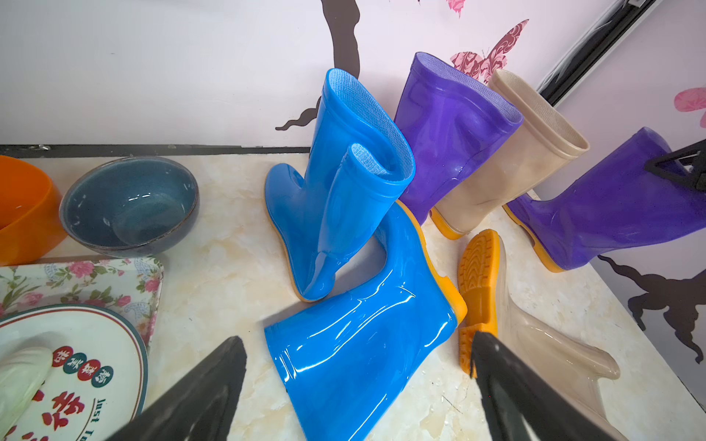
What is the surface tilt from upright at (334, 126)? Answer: 1°
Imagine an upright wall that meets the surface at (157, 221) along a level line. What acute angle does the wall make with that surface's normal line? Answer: 9°
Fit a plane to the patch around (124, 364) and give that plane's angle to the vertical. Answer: 68°
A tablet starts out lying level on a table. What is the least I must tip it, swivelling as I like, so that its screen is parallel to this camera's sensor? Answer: 36°
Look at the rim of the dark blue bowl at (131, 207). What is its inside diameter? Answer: 5 inches
